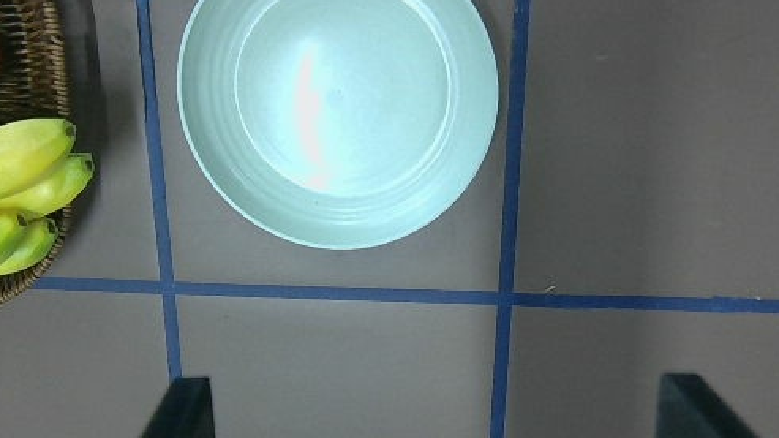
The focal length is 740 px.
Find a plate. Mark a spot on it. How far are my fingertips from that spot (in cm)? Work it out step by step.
Where the fingertips would meet: at (434, 389), depth ~ 15.9 cm
Plate: at (338, 73), depth ~ 46.7 cm
Forward = object depth - fingertip depth = 46.7 - 15.9 = 30.8 cm
Right of the fingertips ~ -3.8 cm
Down from the fingertips ~ -12.4 cm
Distance = sqrt(forward**2 + right**2 + down**2) = sqrt(30.8**2 + (-3.8)**2 + (-12.4)**2) = 33.4 cm
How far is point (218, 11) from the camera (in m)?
0.450
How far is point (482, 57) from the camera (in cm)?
44.3
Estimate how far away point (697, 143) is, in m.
0.466
